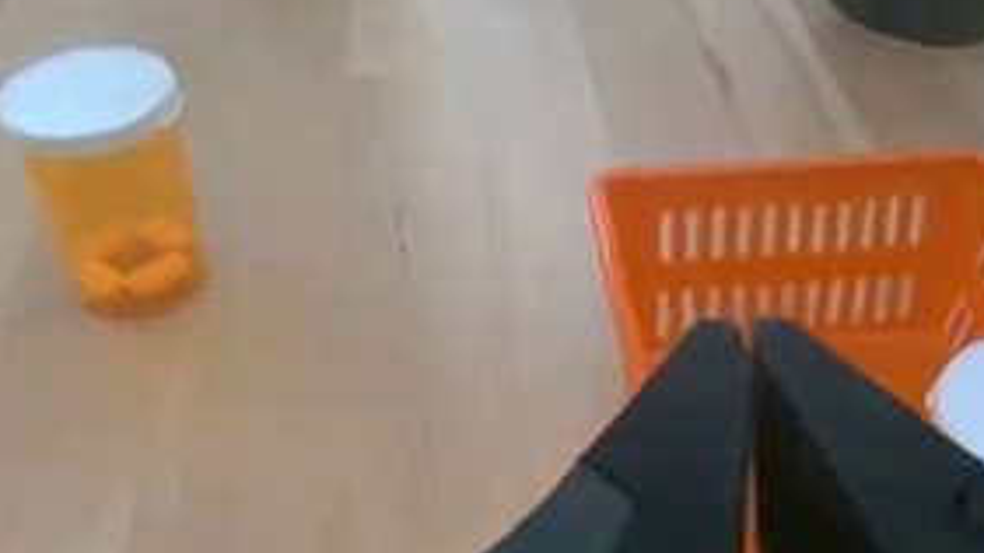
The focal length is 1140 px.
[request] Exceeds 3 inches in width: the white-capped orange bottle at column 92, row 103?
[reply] no
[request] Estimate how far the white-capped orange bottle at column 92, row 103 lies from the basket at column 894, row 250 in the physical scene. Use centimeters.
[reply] 22.0
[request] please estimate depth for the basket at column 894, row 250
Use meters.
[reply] 0.318
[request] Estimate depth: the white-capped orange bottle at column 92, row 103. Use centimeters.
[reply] 30.0
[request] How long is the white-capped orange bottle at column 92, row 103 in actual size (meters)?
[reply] 0.076
